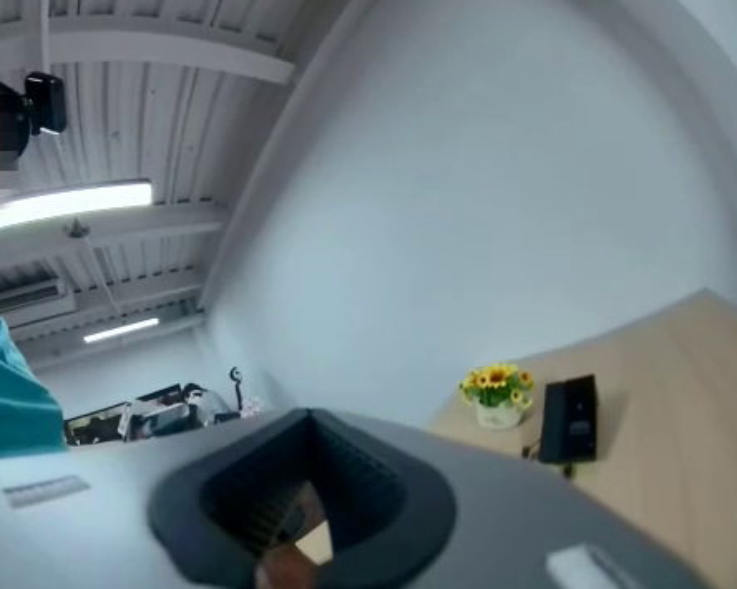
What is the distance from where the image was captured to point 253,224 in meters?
1.927

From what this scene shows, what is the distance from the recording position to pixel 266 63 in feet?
3.123

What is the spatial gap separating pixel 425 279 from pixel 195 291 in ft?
13.607

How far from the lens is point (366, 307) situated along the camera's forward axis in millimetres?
1357

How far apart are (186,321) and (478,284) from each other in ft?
14.564

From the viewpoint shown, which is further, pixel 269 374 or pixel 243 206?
pixel 269 374

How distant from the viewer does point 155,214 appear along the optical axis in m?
1.617

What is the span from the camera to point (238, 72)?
2.954 feet

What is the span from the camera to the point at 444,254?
102.9 cm

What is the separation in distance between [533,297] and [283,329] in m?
1.731

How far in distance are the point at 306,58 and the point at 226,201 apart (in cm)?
150.0

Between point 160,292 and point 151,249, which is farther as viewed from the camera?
point 160,292

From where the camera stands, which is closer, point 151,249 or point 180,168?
point 180,168

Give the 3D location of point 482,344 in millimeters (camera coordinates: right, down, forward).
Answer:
(464, 198, 1008)

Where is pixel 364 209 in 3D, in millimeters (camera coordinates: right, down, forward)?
(-12, -417, 1214)

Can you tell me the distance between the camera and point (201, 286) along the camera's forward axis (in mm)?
3108

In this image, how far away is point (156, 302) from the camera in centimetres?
334.6
